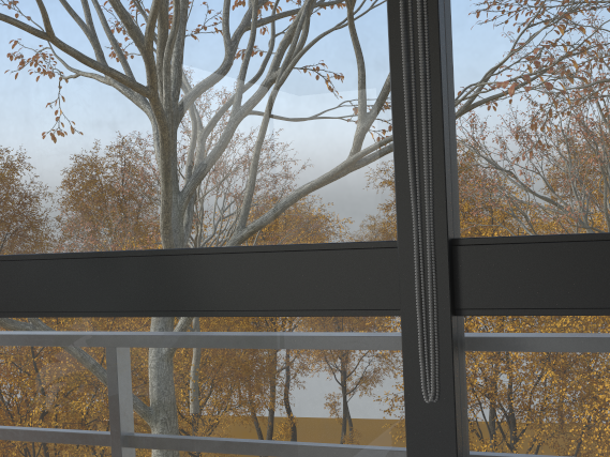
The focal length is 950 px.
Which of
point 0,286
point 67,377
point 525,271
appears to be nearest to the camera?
point 525,271

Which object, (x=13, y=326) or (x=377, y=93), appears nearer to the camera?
(x=377, y=93)

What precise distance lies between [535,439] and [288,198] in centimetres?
4011

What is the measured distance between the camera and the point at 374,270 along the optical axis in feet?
3.89

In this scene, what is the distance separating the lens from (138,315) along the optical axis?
131 centimetres

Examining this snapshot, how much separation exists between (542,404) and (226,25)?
36805 mm

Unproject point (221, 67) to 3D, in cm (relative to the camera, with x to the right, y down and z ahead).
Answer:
(-128, -245, 1450)

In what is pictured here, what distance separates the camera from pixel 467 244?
1147 millimetres

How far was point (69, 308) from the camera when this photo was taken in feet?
4.43

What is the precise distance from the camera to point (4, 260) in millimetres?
1389

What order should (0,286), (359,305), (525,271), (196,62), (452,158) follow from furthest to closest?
(452,158) > (196,62) > (0,286) > (359,305) > (525,271)

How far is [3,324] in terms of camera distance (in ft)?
42.5

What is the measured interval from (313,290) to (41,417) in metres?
36.9

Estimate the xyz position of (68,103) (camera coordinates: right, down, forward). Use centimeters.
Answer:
(-86, -45, 341)

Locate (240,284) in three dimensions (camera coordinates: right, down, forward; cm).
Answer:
(-9, 7, 125)

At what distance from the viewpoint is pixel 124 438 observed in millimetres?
4972

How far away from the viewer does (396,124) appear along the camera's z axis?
3.78 feet

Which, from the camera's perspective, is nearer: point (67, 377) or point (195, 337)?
point (195, 337)

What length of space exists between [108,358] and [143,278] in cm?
384

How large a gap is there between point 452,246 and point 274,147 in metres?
2.10

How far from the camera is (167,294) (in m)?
1.29

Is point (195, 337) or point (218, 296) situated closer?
point (218, 296)

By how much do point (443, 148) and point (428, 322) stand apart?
0.68 feet
